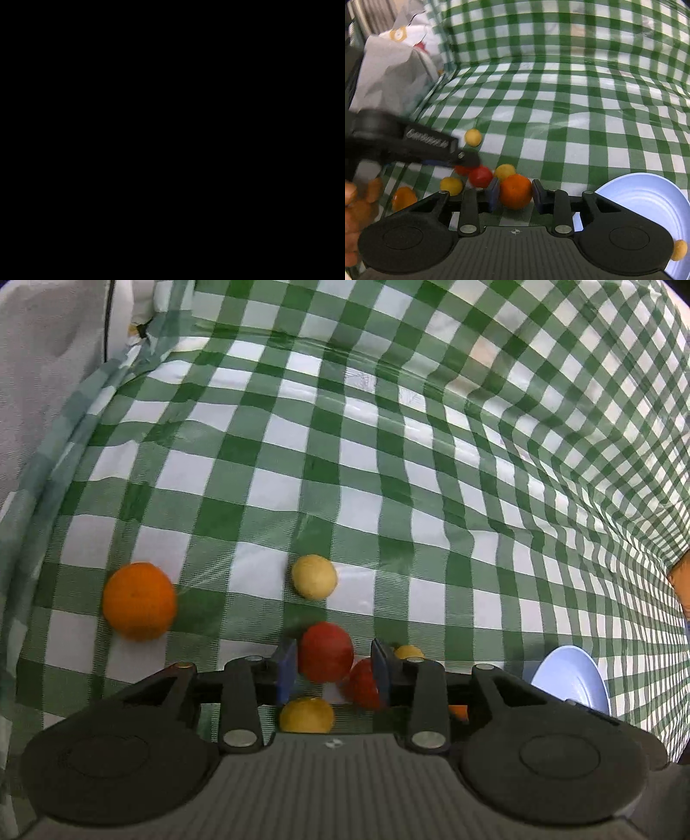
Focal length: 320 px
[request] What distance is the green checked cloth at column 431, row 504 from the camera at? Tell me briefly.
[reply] Estimated at 25.6 cm.
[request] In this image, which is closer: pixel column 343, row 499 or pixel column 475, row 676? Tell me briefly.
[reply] Pixel column 475, row 676.
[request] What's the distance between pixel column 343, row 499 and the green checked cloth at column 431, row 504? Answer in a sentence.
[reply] That's roughly 8.3 cm.
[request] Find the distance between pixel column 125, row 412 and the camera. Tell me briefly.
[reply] Somewhere near 18.5 cm.
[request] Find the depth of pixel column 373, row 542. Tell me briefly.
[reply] Roughly 21.9 cm.
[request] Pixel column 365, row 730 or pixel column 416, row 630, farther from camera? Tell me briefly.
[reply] Pixel column 416, row 630.
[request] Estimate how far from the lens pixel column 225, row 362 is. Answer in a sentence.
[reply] Its depth is about 24.0 cm.
